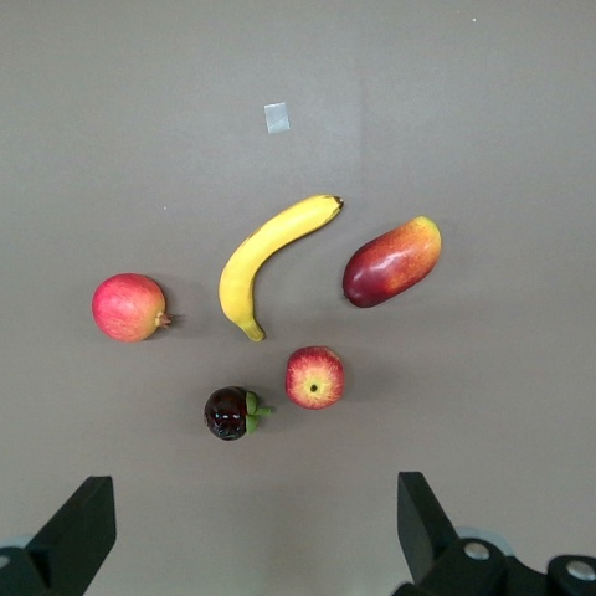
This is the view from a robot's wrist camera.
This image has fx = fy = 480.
For the apple seen at (x=314, y=371) to line up with the gripper, a person would need to move it in this view to the left.
Looking at the banana seen at (x=306, y=216), you'd find the gripper off to the left in this shot.
For the banana seen at (x=306, y=216) versus the apple seen at (x=314, y=371) in the camera frame, the vertical direction is up.
